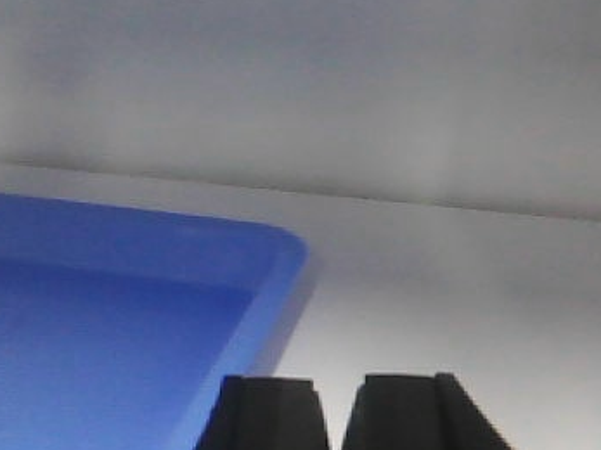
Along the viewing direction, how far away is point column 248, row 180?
approximately 0.619m
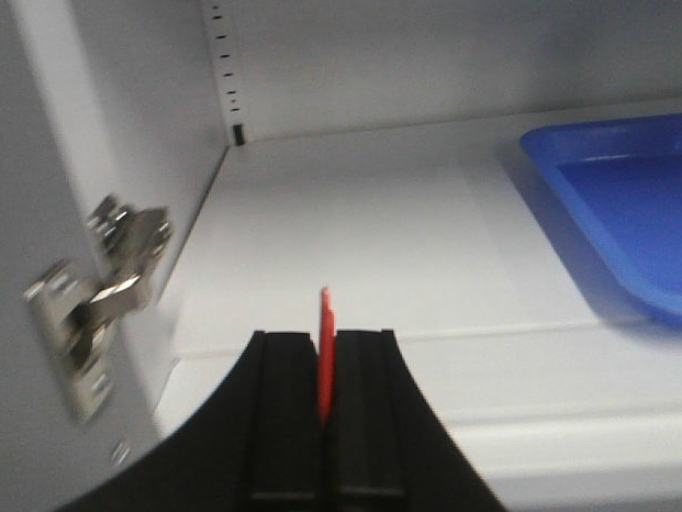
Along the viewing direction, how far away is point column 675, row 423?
approximately 0.262m
